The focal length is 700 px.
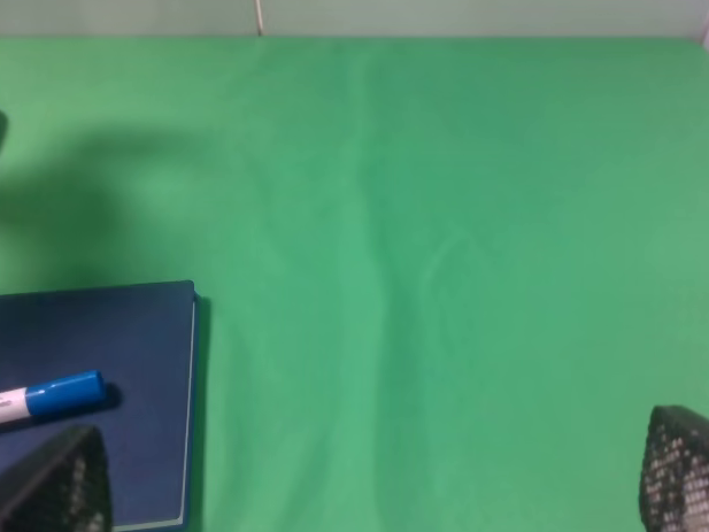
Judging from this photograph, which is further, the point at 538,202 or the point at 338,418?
the point at 538,202

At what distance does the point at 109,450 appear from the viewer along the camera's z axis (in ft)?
1.253

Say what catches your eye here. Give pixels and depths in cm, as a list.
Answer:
- notebook (122, 360): 42.7 cm

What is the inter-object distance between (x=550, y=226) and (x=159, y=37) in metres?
0.450

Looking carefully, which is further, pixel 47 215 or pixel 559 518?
pixel 47 215

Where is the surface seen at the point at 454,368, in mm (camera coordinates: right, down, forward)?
(62, 64, 435)

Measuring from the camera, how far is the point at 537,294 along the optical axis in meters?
0.475

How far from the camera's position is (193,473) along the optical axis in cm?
38.3

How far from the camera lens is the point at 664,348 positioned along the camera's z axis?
1.467 ft

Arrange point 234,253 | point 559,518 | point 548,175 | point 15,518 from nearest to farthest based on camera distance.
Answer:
point 15,518, point 559,518, point 234,253, point 548,175

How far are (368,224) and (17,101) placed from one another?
35.0cm

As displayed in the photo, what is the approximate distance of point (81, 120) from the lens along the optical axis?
61.2 centimetres

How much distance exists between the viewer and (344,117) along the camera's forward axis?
61.9 centimetres

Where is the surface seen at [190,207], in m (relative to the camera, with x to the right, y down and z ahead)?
(-0.125, -0.045, 0.532)

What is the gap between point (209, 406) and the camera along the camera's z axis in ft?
1.357

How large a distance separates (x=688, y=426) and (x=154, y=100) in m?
0.605

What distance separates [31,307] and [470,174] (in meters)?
0.336

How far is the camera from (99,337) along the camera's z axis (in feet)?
1.440
